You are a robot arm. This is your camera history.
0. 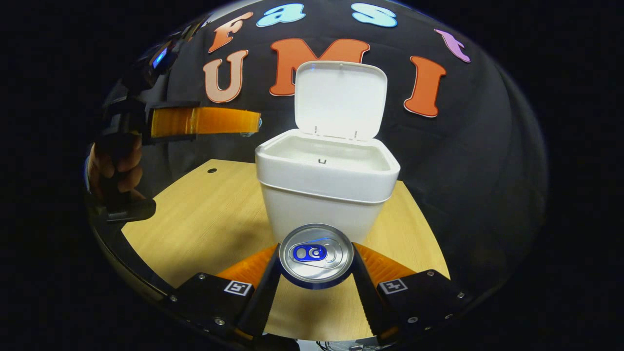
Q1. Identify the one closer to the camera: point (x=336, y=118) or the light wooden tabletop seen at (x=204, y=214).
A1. Point (x=336, y=118)

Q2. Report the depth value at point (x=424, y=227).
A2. 37.3 centimeters

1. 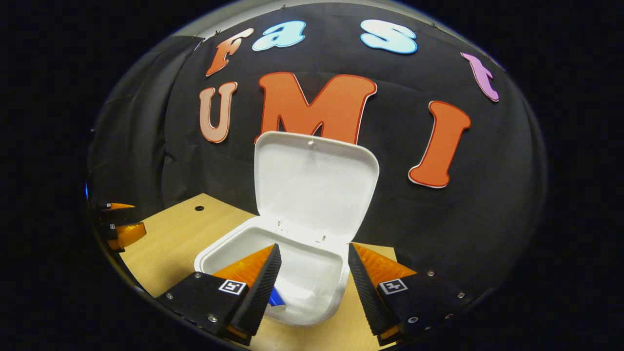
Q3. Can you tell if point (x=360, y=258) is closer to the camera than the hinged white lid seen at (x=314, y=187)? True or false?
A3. True

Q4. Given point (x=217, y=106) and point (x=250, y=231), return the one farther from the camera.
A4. Point (x=217, y=106)

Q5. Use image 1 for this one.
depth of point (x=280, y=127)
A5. 41.2 centimeters

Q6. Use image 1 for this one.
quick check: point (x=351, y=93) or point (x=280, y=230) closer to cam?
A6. Point (x=280, y=230)

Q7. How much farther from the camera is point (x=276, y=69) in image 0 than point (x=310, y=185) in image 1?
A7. 19.3 centimeters

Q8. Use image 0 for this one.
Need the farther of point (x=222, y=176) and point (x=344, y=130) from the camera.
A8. Point (x=222, y=176)

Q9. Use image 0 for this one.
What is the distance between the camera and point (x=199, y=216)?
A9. 41.8 centimeters

